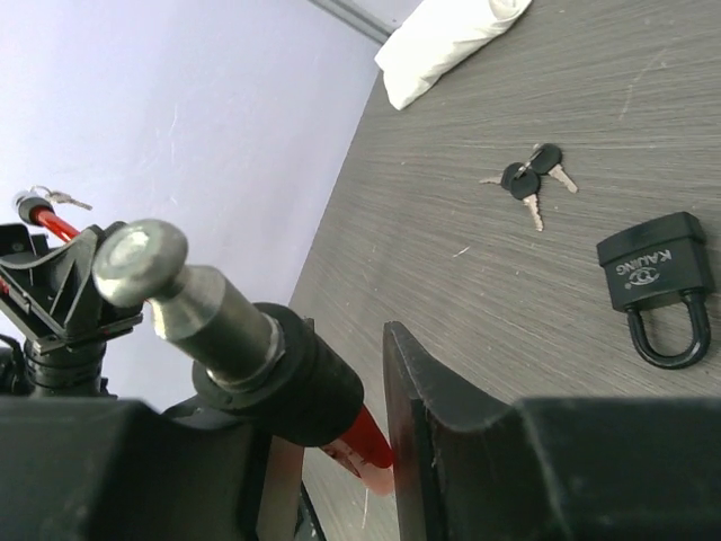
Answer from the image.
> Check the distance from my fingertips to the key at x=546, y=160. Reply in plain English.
From the fingertips, the distance to the key at x=546, y=160 comes to 314 mm.
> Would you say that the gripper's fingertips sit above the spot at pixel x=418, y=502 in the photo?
Yes.
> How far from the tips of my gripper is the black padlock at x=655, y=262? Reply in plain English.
The straight-line distance between the gripper tips and the black padlock at x=655, y=262 is 215 mm.
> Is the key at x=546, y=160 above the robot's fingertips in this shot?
Yes.
